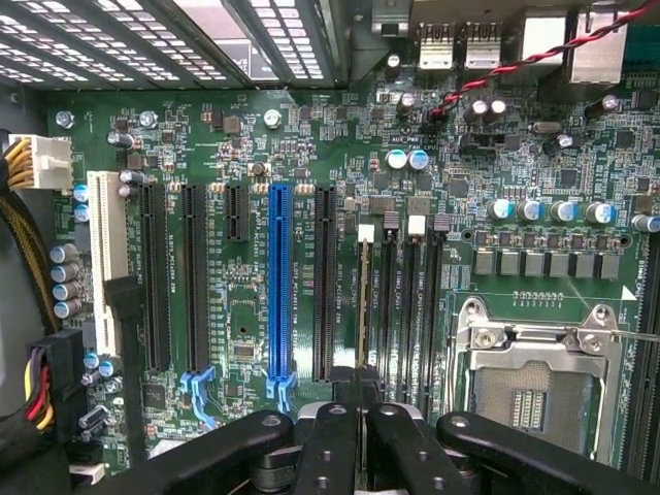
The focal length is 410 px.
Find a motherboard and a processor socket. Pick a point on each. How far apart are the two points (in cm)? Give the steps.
Motherboard: at (307, 236), depth ≈ 18.6 cm
Processor socket: at (543, 378), depth ≈ 18.0 cm
Difference in the image plane ≈ 12.4 cm
Depth difference = 18.6 - 18.0 = 0.6 cm
Total distance = √(difference in the image plane² + depth difference²) = √(12.4² + 0.6²) = 12.4 cm
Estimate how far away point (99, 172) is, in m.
0.18
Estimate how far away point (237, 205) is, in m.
0.18
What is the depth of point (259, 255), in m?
0.19
